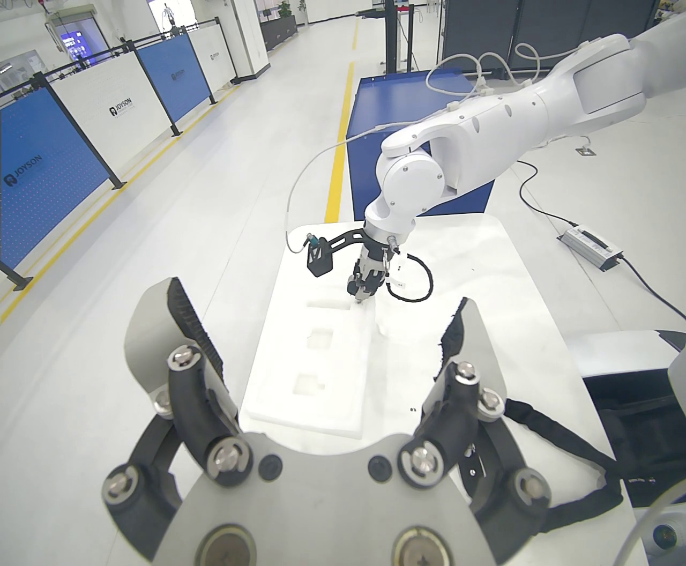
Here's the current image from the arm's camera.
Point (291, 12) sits 5.61 m from the camera.
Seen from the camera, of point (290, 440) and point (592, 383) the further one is point (592, 383).
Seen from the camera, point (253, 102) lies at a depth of 4.11 m.
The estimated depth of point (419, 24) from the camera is 4.05 m.
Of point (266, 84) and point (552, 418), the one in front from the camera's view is point (552, 418).
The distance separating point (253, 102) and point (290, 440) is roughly 5.10 m.
